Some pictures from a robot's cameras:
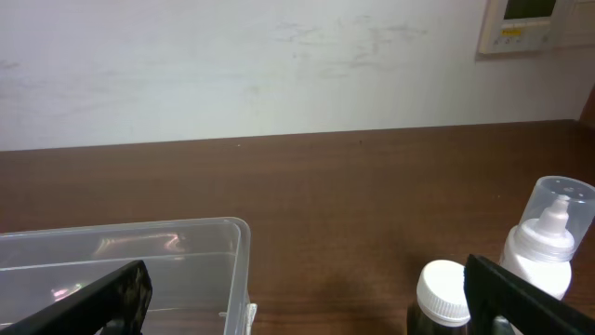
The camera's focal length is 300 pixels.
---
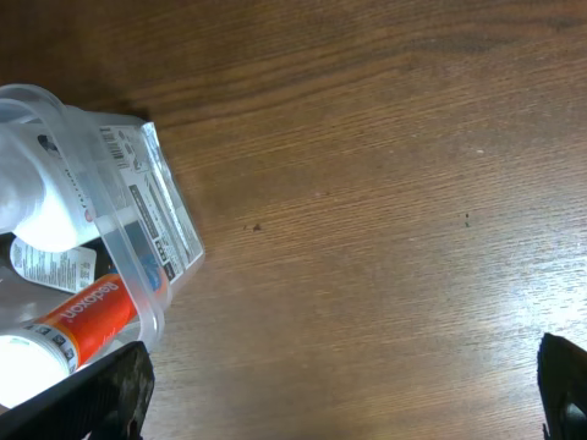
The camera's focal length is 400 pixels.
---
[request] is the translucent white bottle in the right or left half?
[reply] left
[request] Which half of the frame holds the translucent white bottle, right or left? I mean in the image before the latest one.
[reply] right
